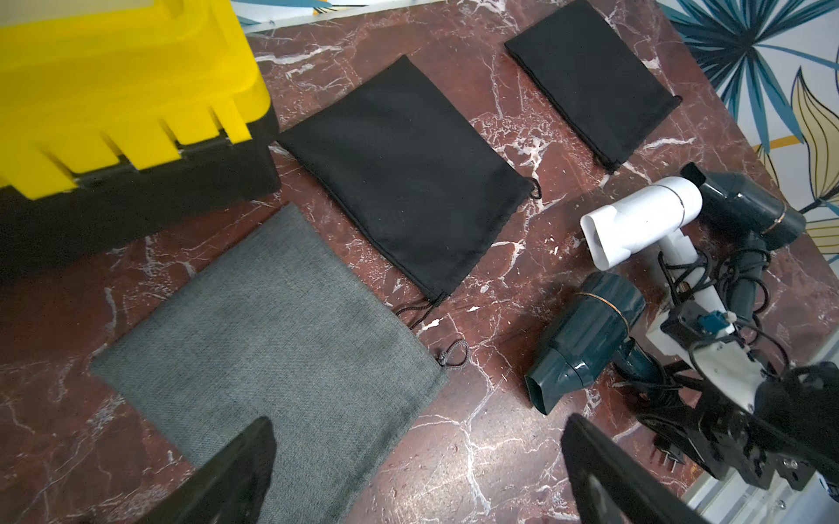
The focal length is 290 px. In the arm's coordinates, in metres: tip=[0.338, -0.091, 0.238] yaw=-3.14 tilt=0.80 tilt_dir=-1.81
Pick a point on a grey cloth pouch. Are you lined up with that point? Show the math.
Grey cloth pouch: pixel (275, 339)
Going straight down, the gripper lands at: (366, 380)
Gap right in the image ≈ -0.091 m
Gap up in the image ≈ 0.037 m
Image right, in the arm's axes = (cos(yaw), sin(yaw)) = (cos(-3.14), sin(-3.14)) = (-1.000, -0.002)
Image up, in the arm's axes = (-sin(yaw), cos(yaw)) = (0.002, -1.000)
Move = gap right × image right + gap up × image up = -0.091 × (-1.000, -0.002) + 0.037 × (0.002, -1.000) = (0.091, -0.037) m
Target = tip + move = (0.338, -0.091) + (0.091, -0.037) = (0.429, -0.128) m
Length of the move = √(0.091² + (-0.037)²) = 0.098 m
Lined up (within 0.02 m)? 0.098 ≥ 0.02, so no
